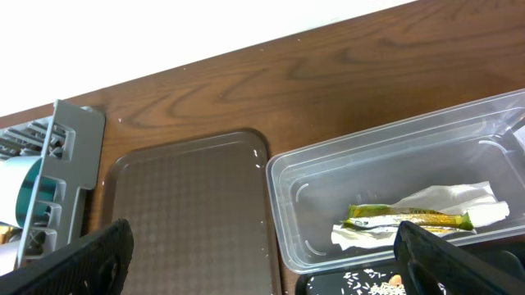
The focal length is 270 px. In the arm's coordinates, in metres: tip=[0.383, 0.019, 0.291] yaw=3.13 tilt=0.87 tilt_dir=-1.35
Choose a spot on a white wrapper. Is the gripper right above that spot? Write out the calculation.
White wrapper: pixel (444, 201)
Going straight down, the gripper lands at: (318, 258)
Offset right in the image ~ 0.155 m
Offset up in the image ~ 0.062 m
Image right, in the arm's axes = (cos(yaw), sin(yaw)) = (cos(3.13), sin(3.13)) = (-1.000, 0.012)
Image up, in the arm's axes = (-sin(yaw), cos(yaw)) = (-0.012, -1.000)
Move = offset right * image right + offset up * image up = 0.155 * (-1.000, 0.012) + 0.062 * (-0.012, -1.000) = (-0.156, -0.060) m
Goal = tip + move = (0.383, 0.019) + (-0.156, -0.060) = (0.227, -0.041) m
Length of the move = sqrt((-0.156)**2 + (-0.060)**2) = 0.167 m
Lined up (within 0.02 m)? 0.167 >= 0.02, so no
